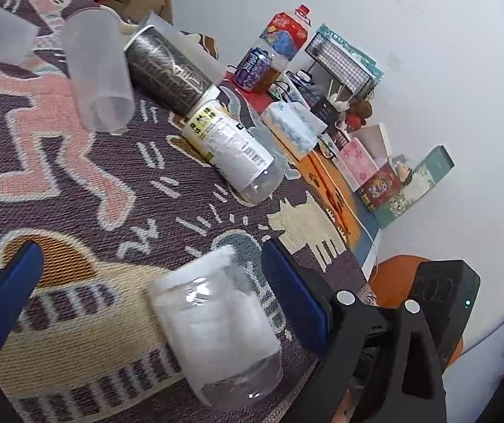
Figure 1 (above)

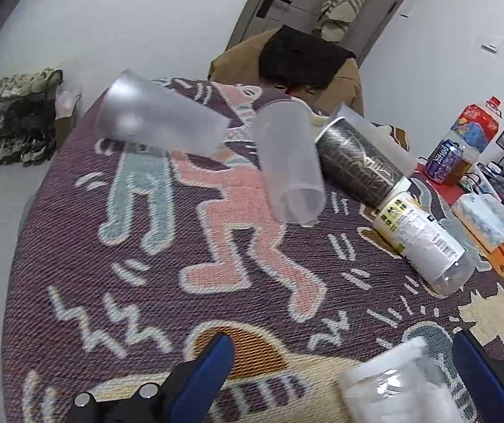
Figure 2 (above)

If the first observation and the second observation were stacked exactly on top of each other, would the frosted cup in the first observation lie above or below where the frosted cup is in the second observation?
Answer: Above.
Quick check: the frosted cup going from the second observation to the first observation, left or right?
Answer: Left.
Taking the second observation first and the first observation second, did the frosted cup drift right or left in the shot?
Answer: Left.
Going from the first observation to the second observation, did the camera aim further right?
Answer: No.
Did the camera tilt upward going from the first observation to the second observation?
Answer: Yes.
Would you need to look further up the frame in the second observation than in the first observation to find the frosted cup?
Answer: No.
